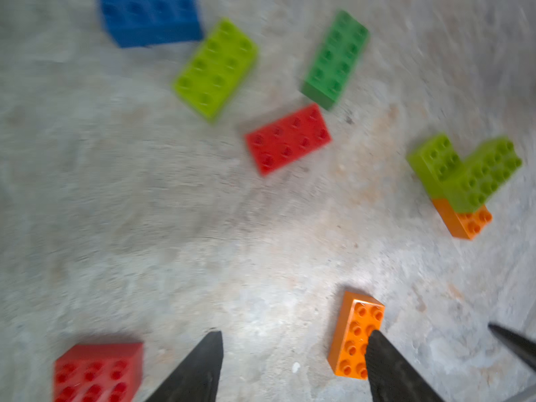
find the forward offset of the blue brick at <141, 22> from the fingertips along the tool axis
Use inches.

4.9 inches ahead.

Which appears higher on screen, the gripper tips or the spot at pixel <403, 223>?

The spot at pixel <403, 223> is higher in the photo.

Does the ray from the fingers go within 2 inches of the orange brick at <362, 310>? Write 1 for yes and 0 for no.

0

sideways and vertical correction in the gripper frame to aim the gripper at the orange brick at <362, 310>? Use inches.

You'd move 2.3 inches right and 2.9 inches down.

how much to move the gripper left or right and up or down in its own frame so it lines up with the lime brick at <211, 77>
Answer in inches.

Move 2.3 inches left and 3.7 inches up.

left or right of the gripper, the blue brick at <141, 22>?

Easy: left.

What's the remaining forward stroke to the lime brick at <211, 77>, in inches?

About 4.7 inches along the axis.

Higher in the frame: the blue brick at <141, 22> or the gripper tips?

The blue brick at <141, 22> is higher in the frame.

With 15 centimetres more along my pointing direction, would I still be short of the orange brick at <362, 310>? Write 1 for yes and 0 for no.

0

